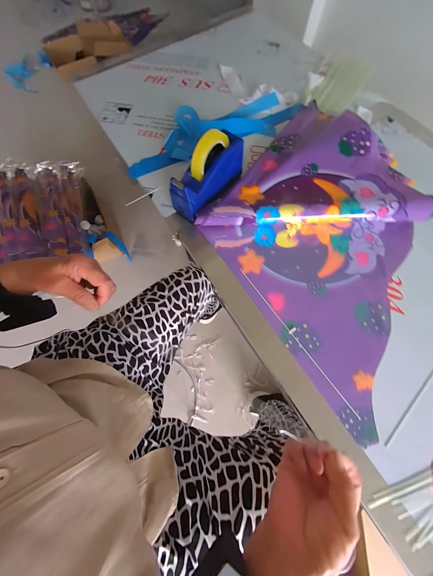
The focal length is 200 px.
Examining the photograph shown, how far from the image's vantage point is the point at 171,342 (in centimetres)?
40.9

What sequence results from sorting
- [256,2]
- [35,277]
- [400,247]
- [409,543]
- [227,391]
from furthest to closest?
[256,2] > [227,391] > [400,247] > [409,543] > [35,277]

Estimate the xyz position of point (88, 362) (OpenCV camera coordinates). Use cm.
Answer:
(-20.2, 11.8, 30.8)

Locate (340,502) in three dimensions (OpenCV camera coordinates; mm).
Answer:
(116, 203, 184)

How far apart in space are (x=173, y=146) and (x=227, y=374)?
2.709ft

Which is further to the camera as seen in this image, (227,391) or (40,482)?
(227,391)

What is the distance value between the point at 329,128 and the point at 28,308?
2.452 feet

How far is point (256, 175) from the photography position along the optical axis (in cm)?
49.1

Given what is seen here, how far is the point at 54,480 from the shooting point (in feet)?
0.51

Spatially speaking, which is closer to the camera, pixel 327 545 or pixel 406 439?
pixel 327 545

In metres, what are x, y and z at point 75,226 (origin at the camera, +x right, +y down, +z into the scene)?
(-0.544, -0.236, 0.754)

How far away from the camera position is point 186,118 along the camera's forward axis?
60.4 cm

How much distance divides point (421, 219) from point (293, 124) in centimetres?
40.7

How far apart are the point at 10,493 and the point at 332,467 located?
0.28 metres

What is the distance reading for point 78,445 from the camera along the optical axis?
0.18 m

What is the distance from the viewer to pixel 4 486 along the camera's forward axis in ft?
0.45

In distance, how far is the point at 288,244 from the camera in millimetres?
470

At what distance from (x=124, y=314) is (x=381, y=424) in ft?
1.71

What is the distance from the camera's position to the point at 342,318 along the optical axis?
16.46 inches

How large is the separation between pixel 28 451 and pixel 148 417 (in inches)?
7.74

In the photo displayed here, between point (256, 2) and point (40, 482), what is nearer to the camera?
point (40, 482)

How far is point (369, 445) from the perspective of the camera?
1.153 ft

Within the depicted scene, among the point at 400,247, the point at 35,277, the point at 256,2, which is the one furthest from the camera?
the point at 256,2
